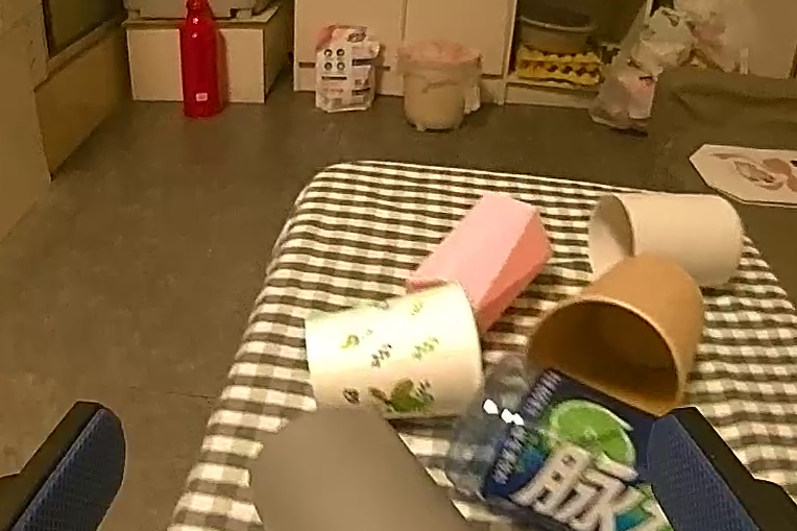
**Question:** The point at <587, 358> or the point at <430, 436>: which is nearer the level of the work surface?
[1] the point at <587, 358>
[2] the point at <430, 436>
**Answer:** 2

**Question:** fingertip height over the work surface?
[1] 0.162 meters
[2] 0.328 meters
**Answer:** 1

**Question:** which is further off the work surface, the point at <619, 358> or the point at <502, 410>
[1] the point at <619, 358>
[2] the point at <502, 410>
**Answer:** 2

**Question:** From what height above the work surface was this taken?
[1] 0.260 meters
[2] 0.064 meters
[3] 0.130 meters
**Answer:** 1

